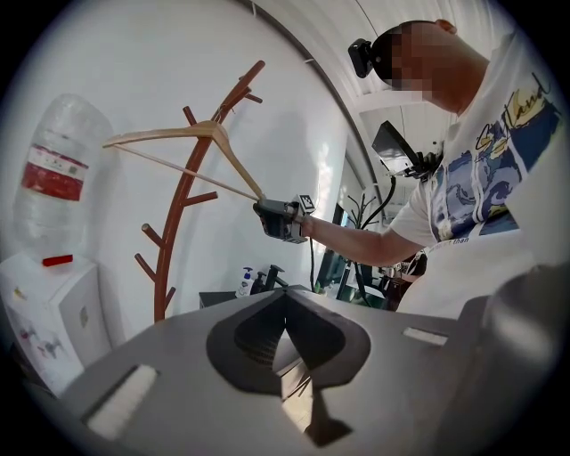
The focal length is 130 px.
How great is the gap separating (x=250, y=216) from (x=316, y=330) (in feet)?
2.176

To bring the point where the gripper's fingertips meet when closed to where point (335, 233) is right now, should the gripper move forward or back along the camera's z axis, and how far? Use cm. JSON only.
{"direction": "forward", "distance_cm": 29.7}

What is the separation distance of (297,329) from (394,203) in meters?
4.446

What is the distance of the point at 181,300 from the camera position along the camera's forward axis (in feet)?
1.574

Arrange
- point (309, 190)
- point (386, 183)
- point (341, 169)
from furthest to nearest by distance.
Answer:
point (386, 183) > point (341, 169) > point (309, 190)

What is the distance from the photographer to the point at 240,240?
2.195 ft

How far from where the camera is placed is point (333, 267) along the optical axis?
212.3 centimetres

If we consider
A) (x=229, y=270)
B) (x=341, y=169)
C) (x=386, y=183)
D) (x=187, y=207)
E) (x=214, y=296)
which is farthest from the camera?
(x=386, y=183)

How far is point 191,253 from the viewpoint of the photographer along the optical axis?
1.655 feet

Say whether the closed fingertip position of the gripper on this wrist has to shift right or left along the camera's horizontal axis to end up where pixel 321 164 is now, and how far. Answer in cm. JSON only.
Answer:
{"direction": "right", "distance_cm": 31.0}

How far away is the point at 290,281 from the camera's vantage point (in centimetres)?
100.8

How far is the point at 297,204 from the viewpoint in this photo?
0.401 meters

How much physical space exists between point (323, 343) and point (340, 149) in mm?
1654

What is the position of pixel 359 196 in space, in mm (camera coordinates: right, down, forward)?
(1474, -593, 2444)

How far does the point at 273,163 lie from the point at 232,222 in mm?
408

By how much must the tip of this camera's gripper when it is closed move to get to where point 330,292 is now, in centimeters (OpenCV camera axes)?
(72.3, 100.7, 185.2)

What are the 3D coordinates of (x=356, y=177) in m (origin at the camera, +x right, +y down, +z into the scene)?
(1.329, -0.902, 2.250)

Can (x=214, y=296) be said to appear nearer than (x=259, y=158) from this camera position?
Yes

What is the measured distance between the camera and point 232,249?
0.643m

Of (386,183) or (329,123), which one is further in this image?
(386,183)

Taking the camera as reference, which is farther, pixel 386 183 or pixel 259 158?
pixel 386 183

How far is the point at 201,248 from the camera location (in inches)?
21.13

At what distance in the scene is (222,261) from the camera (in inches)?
24.05

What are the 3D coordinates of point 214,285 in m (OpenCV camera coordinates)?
(-0.350, 0.293, 0.591)

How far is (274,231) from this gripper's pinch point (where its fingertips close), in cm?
30.6

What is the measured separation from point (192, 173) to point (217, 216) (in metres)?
0.326

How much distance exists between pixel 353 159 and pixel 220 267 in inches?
89.83
